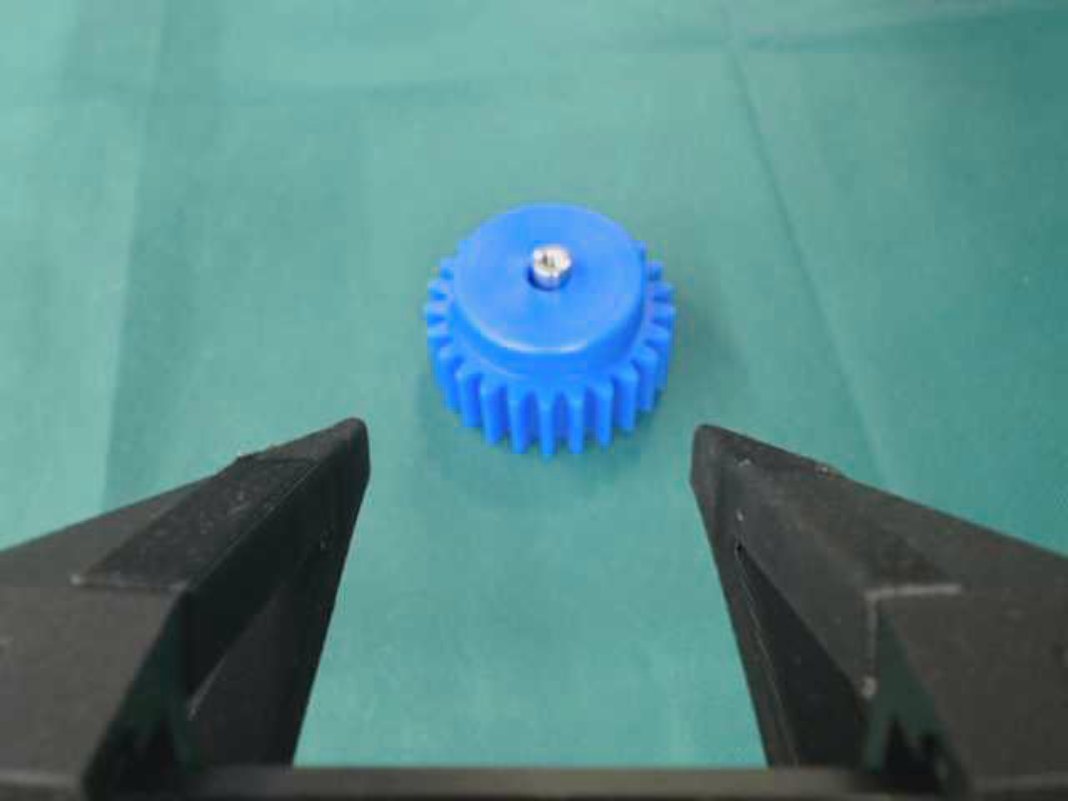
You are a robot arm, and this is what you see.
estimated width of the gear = 77 mm
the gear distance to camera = 319 mm
